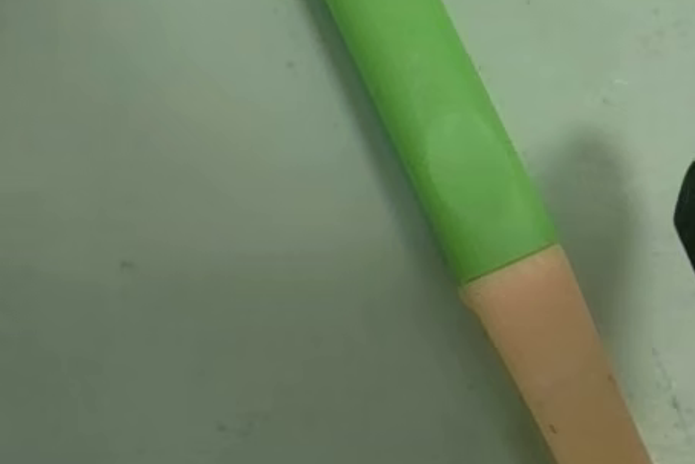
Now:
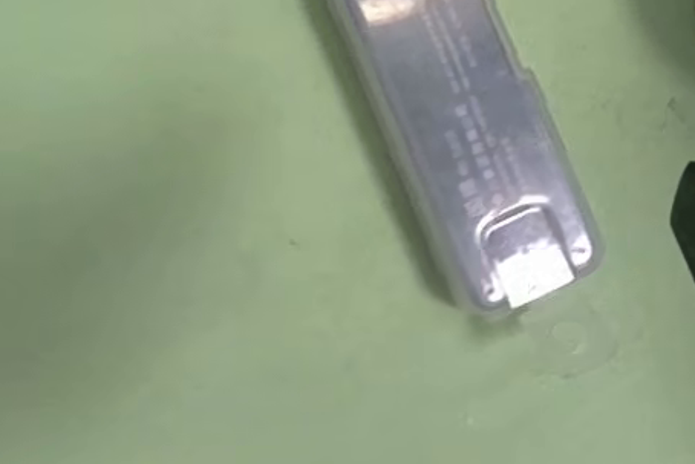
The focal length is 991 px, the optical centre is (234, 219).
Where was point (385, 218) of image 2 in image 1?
out of view
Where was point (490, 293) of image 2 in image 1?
out of view
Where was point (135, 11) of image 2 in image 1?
out of view
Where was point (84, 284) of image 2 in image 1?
[404, 363]
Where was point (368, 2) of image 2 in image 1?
out of view
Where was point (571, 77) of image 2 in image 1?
out of view
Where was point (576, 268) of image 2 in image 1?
out of view
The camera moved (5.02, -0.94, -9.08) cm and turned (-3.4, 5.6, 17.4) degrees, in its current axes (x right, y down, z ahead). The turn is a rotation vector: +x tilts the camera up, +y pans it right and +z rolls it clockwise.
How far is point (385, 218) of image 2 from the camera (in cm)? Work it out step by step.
In image 1: out of view, so can't triangulate
Estimated depth: about 23.9 cm
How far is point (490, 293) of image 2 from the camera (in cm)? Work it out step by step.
In image 1: out of view, so can't triangulate
Estimated depth: about 22.6 cm
